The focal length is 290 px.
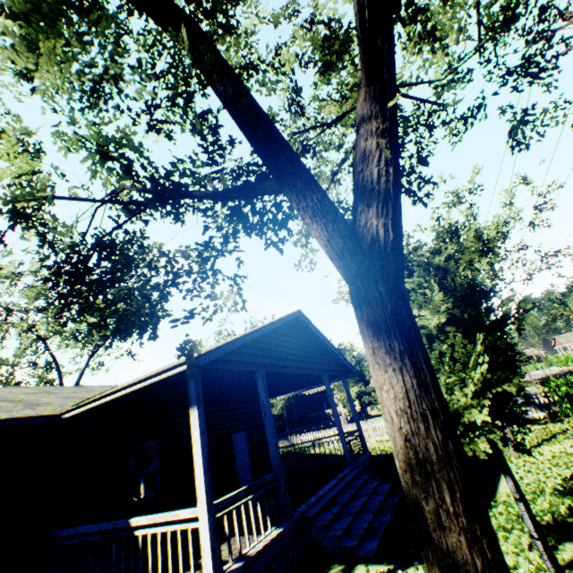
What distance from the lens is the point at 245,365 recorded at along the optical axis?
7.53m

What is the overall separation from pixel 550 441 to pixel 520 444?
942 cm

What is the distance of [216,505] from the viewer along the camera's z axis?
516 centimetres

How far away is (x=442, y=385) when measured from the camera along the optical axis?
5.07 m

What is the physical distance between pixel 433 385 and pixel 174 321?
1.06 m

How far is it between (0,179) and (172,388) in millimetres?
7028

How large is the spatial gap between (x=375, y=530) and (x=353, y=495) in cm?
190

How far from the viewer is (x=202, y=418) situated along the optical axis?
562cm

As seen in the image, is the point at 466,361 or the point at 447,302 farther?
the point at 447,302

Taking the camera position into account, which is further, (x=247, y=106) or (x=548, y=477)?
(x=548, y=477)

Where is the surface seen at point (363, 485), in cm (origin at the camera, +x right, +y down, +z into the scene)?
(276, 711, 1022)

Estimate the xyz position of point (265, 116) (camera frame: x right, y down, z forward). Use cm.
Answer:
(-10, -77, 130)

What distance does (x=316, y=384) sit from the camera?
1507cm

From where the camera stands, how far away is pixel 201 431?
18.0 ft

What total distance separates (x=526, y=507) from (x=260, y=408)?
12.5m

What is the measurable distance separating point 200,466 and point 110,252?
524 cm

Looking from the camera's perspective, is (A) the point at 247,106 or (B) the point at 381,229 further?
(A) the point at 247,106

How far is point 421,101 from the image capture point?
2.93m

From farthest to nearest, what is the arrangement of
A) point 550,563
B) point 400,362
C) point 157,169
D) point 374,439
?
1. point 374,439
2. point 550,563
3. point 157,169
4. point 400,362

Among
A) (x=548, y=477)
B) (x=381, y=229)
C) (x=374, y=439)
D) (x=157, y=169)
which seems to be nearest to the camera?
(x=381, y=229)

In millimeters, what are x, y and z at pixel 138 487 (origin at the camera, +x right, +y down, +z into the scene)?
(-9374, 12716, 18125)

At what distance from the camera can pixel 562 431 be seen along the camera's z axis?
11977mm

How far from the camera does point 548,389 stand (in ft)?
45.4
